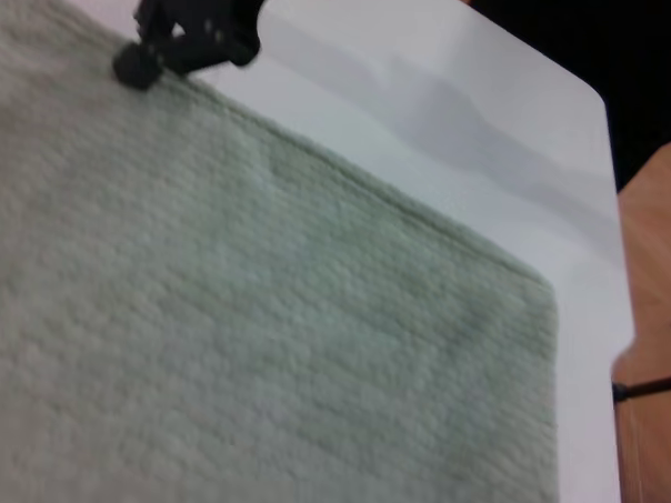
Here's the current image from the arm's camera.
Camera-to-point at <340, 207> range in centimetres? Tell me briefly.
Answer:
The depth is 37.0 centimeters.
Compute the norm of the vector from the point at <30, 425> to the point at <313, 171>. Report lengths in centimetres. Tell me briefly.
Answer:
20.8 centimeters or so.
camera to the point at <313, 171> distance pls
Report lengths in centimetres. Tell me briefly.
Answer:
Estimated at 37.9 centimeters.
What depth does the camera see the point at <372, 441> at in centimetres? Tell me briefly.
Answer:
Approximately 28.3 centimeters.
